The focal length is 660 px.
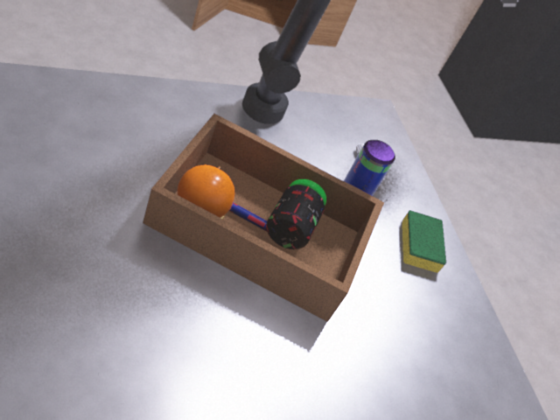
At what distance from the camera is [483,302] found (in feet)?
3.46

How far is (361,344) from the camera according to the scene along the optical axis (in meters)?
0.93

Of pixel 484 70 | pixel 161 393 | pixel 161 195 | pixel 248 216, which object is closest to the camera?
pixel 161 393

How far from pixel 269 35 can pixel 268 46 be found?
1.77 meters

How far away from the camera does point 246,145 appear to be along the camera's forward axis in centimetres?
103.2

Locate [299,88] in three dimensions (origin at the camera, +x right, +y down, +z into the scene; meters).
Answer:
(0.079, -0.487, 2.642)

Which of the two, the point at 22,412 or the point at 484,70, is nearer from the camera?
the point at 22,412

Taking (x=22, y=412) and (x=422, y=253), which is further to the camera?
(x=422, y=253)

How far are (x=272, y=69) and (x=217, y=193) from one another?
10.92 inches

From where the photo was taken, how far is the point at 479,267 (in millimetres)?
2295

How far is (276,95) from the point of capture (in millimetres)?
1141

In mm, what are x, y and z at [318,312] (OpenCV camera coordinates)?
(55, 144, 925)

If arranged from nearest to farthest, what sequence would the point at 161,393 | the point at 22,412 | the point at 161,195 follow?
the point at 22,412
the point at 161,393
the point at 161,195

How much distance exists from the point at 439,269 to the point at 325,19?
6.423 ft

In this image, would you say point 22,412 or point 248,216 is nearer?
point 22,412

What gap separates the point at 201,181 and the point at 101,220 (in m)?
0.15

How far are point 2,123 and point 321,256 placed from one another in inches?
20.37

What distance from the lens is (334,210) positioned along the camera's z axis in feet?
3.44

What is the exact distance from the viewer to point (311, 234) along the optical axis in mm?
945

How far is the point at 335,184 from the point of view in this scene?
101.5cm

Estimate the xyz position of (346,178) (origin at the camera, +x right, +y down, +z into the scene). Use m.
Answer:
(0.106, -0.051, 1.047)

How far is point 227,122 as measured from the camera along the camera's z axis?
40.38 inches

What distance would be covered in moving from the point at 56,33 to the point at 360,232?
1.80m
